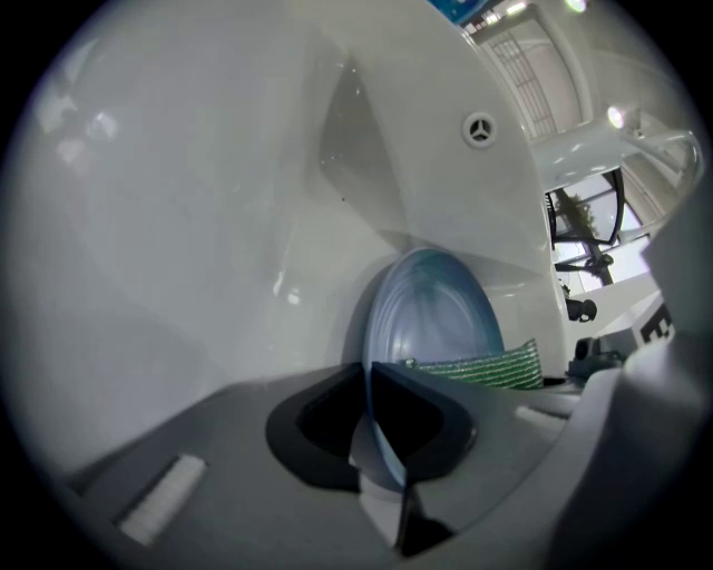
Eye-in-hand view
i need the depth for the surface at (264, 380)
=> The depth is 7.4 cm.
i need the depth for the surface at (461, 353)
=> The depth is 18.3 cm.
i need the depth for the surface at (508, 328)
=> The depth is 22.1 cm.
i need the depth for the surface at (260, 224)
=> The depth is 7.9 cm.
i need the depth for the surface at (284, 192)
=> The depth is 8.8 cm.
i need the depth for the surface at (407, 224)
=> The depth is 15.5 cm.
